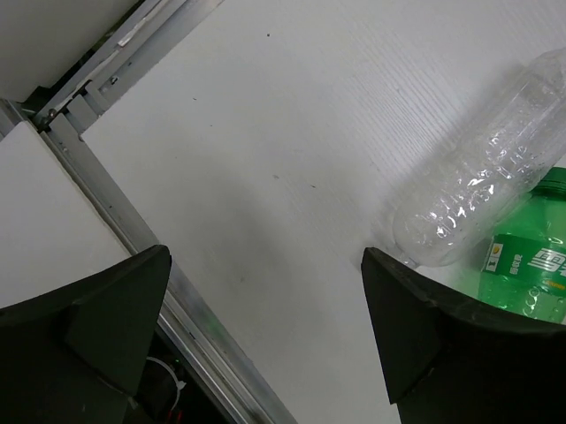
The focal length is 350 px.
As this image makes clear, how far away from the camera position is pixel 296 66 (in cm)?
30.7

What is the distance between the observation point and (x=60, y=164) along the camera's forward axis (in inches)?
13.85

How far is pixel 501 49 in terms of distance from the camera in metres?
0.280

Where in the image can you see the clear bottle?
[478,177]

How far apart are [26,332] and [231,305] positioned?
0.285 m

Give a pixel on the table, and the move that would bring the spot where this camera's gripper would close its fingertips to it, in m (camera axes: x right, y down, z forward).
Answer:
[265, 177], offset (-0.004, -0.051, 0.174)

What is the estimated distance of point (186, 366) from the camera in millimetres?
361

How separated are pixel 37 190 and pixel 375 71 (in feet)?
1.145

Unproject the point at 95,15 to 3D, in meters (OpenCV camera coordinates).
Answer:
(-0.184, -0.204, 0.350)

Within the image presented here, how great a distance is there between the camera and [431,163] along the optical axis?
0.299m

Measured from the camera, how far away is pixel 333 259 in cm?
32.2

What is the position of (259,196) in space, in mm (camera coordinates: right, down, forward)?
(-16, -18, 326)

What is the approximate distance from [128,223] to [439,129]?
0.309m

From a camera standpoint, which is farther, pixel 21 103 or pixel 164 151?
pixel 21 103

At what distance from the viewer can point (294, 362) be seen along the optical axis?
0.342 meters

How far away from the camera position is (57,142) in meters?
0.373

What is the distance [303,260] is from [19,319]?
0.268m

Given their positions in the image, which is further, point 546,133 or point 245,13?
point 245,13

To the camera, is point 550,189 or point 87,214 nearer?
point 550,189
